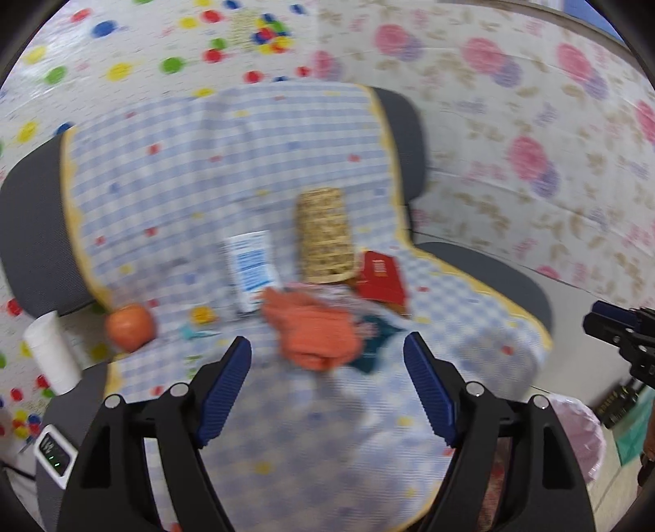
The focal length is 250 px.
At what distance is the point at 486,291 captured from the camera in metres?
0.353

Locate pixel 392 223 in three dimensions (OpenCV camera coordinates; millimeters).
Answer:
(137, -110, 509)

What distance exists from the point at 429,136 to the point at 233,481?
29.61 inches

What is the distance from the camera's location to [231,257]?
0.324 metres

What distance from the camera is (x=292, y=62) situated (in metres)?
0.541

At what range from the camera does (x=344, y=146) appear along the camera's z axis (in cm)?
41.4

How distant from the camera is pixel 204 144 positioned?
0.970 feet

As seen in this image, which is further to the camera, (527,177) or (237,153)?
(527,177)

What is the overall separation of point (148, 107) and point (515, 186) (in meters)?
0.758

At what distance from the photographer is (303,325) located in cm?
24.6

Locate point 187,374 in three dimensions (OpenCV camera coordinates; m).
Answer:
(-0.164, 0.116, 0.247)

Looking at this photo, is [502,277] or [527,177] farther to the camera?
[527,177]

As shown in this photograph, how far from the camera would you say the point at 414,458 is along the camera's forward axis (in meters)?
0.160

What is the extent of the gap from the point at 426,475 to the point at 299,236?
38.8 cm

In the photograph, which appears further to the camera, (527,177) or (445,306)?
(527,177)

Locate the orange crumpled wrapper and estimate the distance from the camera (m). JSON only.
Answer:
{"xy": [315, 332], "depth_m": 0.239}

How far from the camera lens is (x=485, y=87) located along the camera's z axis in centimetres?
38.4

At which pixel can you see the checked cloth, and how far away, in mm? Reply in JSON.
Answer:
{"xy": [287, 442], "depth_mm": 176}

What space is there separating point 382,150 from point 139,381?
0.560m
